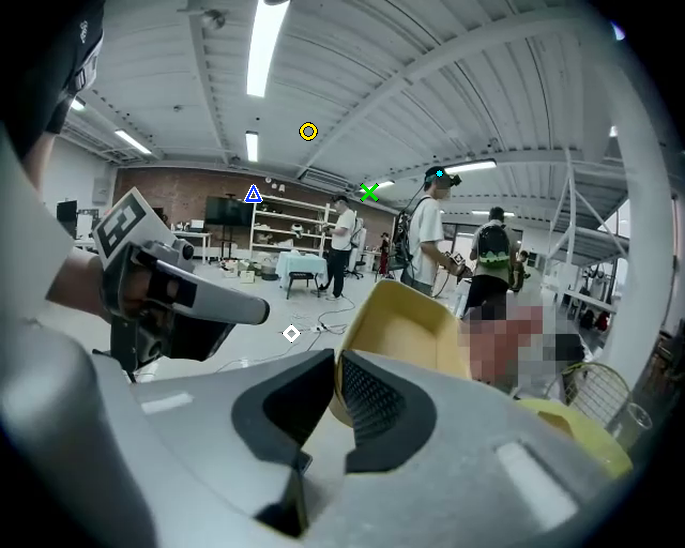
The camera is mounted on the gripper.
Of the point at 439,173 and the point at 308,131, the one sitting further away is the point at 308,131.
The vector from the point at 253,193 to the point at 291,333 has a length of 4.21 meters.
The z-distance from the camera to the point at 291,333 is 1.59 meters.
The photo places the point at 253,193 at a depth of 4.02 meters.
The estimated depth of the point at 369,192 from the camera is 5.13 meters.
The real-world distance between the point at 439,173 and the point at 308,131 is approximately 2.56 meters.
